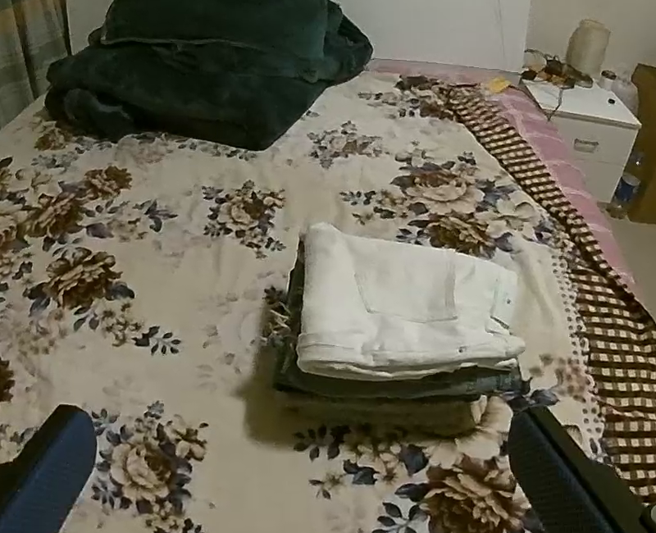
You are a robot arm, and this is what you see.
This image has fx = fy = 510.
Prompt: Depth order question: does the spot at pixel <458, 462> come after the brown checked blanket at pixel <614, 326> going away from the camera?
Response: Nope.

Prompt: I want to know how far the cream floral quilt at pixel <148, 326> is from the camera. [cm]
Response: That's 82.5 cm.

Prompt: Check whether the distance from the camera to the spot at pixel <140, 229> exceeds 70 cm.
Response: Yep.

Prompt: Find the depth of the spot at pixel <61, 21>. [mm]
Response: Close to 1647 mm.

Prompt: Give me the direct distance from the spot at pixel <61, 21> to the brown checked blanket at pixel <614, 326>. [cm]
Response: I get 211.2 cm.

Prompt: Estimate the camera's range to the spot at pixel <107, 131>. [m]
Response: About 1.221 m.

